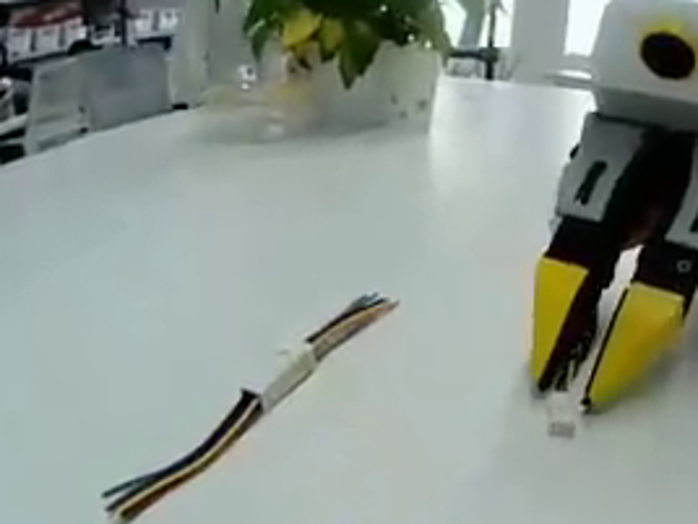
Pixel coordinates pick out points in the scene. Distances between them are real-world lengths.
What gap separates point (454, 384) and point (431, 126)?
24.15 inches

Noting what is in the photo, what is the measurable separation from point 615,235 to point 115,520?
211 millimetres

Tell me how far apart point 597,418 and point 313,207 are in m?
0.29

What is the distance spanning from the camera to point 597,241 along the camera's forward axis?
0.20 meters

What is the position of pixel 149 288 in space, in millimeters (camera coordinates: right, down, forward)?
(-117, 11, 304)

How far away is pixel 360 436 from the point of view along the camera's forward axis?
175 millimetres

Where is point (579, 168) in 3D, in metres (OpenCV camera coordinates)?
(0.096, -0.042, 0.218)

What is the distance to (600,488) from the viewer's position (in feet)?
0.46

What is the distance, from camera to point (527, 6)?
5.04 m

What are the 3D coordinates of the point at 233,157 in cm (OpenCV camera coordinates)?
(-14.1, -12.3, 63.7)

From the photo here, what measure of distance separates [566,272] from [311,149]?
484 millimetres

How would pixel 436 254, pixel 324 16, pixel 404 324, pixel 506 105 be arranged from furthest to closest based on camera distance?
pixel 506 105, pixel 324 16, pixel 436 254, pixel 404 324

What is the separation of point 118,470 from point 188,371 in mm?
60

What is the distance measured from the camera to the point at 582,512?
0.437 feet

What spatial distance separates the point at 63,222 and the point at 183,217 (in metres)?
0.14

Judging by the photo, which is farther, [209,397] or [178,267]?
[178,267]

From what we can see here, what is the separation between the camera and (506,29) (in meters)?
5.21

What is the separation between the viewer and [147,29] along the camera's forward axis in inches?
215.90

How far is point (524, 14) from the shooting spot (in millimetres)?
5074

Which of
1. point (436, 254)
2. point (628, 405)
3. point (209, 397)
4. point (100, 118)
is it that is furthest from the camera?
point (100, 118)

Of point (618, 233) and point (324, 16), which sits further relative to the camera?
point (324, 16)

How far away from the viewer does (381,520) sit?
0.14 meters
